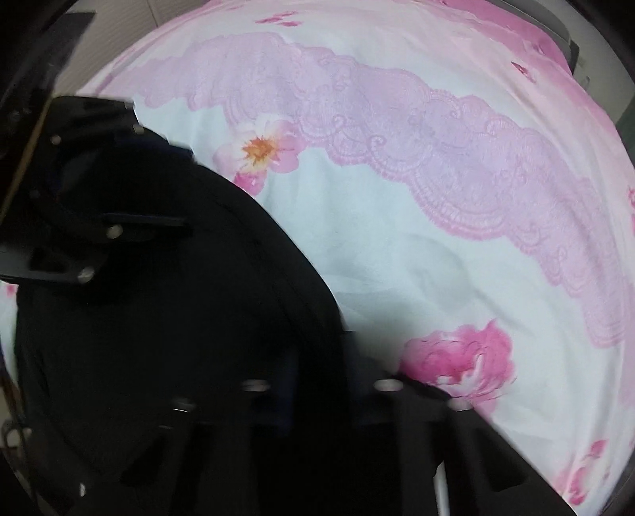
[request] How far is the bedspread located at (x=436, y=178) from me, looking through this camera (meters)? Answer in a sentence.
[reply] The camera is 0.118 metres from the bedspread located at (x=436, y=178).
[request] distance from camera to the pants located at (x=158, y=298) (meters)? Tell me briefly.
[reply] Somewhere near 0.119 metres.
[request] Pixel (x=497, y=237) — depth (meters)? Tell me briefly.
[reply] Around 0.106 metres.
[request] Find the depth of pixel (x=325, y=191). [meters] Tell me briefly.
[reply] 0.123 metres or so.
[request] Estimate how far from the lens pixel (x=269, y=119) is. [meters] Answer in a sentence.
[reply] That's 0.140 metres.
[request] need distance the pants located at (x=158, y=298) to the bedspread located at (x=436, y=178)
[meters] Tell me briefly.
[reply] 0.172 metres or so.
